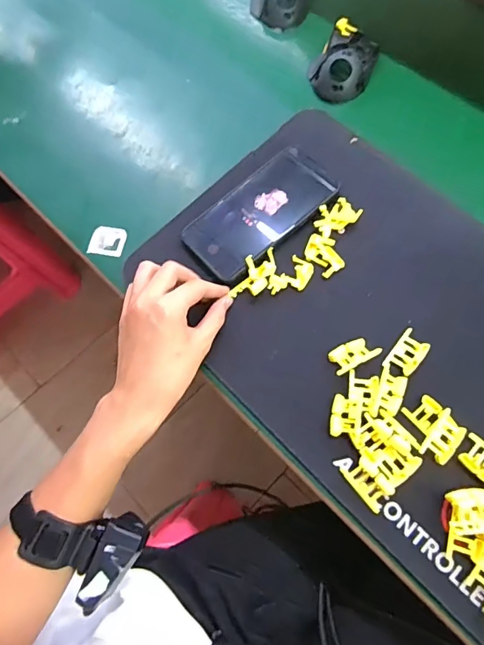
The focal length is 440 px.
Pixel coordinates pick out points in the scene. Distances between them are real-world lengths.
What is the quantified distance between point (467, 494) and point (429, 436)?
52mm

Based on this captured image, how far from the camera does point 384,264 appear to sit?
442 mm

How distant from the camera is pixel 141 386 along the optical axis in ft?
1.206

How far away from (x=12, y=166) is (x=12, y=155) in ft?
0.045

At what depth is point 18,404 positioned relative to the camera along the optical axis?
1.171 metres

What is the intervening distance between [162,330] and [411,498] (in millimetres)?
251

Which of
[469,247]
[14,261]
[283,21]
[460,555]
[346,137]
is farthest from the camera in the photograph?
[14,261]

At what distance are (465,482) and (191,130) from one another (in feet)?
1.539

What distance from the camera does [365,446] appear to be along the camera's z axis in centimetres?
38.0

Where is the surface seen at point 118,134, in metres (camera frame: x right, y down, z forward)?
(-0.149, -0.229, 0.536)

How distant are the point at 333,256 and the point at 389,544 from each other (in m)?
0.262

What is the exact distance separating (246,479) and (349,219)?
769 mm

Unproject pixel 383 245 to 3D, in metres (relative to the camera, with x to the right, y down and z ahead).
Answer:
(0.145, -0.079, 0.447)

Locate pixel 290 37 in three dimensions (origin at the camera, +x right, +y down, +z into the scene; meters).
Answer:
(0.066, -0.383, 0.584)

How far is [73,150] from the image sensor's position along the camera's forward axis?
562mm

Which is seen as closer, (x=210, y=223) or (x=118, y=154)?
(x=210, y=223)

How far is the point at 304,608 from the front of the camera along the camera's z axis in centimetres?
45.2

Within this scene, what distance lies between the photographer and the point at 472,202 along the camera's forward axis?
626mm

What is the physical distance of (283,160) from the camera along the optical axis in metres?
0.478

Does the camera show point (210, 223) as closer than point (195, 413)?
Yes

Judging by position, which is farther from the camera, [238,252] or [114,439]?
[238,252]

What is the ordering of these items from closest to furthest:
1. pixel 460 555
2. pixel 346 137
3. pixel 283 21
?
1. pixel 460 555
2. pixel 346 137
3. pixel 283 21

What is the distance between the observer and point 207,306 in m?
0.426
